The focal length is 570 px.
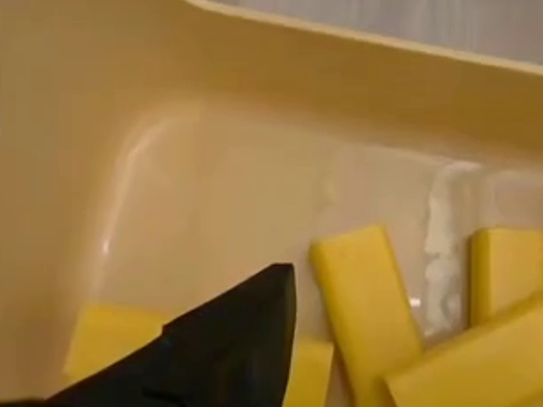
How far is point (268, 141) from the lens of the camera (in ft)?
0.644

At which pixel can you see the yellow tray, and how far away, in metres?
(334, 36), 0.156 metres

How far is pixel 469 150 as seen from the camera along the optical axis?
0.186m

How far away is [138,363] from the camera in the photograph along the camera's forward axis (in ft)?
0.227

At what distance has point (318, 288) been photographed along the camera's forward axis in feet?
0.597

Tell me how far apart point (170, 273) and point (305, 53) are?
81 mm

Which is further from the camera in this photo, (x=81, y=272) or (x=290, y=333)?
(x=81, y=272)

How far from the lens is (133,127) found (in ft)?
0.645

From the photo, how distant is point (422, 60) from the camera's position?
155 mm

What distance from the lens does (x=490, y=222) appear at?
184mm

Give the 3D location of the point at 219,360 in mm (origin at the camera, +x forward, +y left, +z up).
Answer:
(69, 6, -18)

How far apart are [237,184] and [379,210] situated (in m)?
0.048

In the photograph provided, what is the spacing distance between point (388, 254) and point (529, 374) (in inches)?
2.07

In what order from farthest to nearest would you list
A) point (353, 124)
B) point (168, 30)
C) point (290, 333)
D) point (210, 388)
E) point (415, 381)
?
point (353, 124) → point (168, 30) → point (415, 381) → point (290, 333) → point (210, 388)

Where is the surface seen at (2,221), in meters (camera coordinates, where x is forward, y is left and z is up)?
(0.165, 0.070, -0.004)

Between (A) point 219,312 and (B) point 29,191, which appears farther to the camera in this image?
(B) point 29,191

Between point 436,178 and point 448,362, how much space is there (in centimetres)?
6.5

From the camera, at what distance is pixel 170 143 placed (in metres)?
0.199
